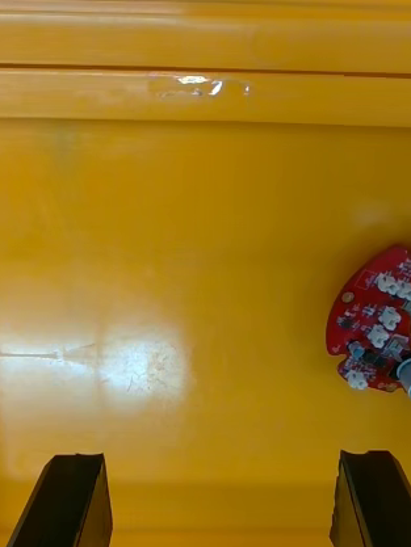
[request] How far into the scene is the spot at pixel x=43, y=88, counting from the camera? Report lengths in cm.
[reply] 15.5cm
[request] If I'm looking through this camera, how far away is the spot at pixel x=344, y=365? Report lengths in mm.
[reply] 263mm
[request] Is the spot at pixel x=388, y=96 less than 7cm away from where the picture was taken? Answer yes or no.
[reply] No
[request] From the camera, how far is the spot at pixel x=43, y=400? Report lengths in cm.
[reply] 29.4cm
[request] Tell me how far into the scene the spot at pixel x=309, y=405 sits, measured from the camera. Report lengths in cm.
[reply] 29.3cm
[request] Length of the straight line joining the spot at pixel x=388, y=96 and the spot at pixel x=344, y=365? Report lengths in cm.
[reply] 15.0cm
